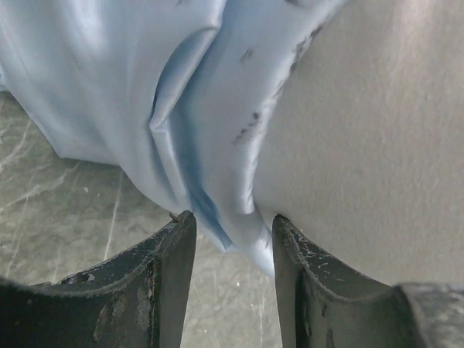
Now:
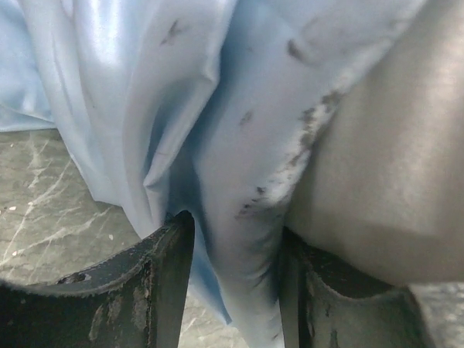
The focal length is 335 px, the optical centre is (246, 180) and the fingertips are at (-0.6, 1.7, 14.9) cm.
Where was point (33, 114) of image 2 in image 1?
out of view
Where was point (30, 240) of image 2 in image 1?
[7, 199]
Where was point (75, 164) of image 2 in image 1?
[35, 123]
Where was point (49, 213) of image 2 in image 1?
[21, 172]
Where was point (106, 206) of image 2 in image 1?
[74, 162]
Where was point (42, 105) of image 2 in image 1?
out of view
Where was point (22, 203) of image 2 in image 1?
out of view
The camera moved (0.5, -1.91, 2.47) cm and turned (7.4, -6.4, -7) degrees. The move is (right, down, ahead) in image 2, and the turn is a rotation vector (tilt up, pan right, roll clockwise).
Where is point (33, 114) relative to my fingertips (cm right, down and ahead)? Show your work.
In image 1: out of view, so can't triangulate
Depth by eye ≈ 27.9 cm
Right of the camera ≈ -18.0 cm
Down from the camera ≈ -5.6 cm
From the fingertips = (right, down, depth) - fingertips = (-18.0, -5.6, 27.9) - (-0.6, 1.7, 14.9) = (-17.4, -7.3, 13.0) cm
Between the fingers? no
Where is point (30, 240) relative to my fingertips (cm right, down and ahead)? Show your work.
In image 1: (7, 199)
Lens distortion: small
Without the rotation = (7, 199) rotated by (-7.4, 6.4, 7) degrees = (54, 214)
Parallax in y = 214 - 240 = -26 px
Pixels from centre = 214 - 180 = 34 px
Depth = (focal length · move down - pixels from centre · move ahead) / parallax = (335 · (-1.91) - 34 · 2.47) / (-26) = (-639.85 - 83.98) / (-26) = -723.83 / (-26) = 27.8 cm
Right of the camera ≈ -18.2 cm
Down from the camera ≈ 5.0 cm
From the fingertips = (right, down, depth) - fingertips = (-18.2, 5.0, 27.8) - (-0.6, 1.7, 14.9) = (-17.6, 3.3, 12.9) cm
Between the fingers? no
